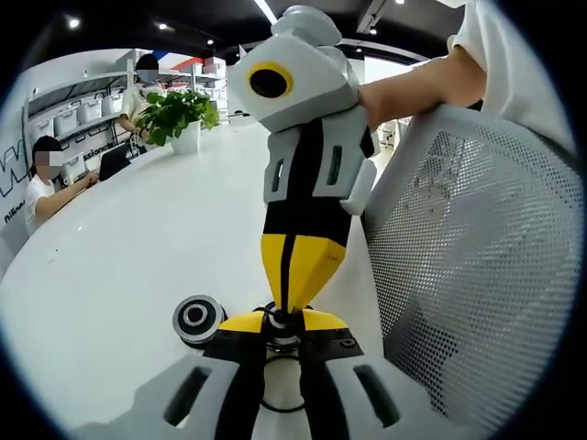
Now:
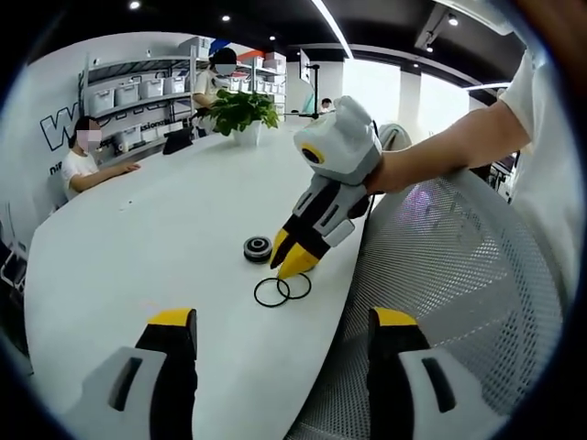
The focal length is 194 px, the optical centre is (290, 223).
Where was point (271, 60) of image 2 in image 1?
[211, 65]
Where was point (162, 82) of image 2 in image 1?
[100, 102]
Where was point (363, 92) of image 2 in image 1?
hidden
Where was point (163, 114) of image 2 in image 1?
[105, 138]
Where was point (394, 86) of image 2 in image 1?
hidden
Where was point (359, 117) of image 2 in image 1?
moved
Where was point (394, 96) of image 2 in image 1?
hidden
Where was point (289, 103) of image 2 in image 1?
[232, 106]
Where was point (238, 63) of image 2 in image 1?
[177, 73]
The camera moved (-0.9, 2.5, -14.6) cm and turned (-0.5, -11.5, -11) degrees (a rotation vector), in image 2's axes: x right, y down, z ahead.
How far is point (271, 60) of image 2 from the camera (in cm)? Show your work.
Match in image 1: (211, 65)
Lens distortion: too large to triangulate
Estimated depth ≈ 329.2 cm
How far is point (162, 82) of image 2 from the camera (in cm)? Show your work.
Match in image 1: (100, 102)
Lens distortion: too large to triangulate
Estimated depth ≈ 144.6 cm
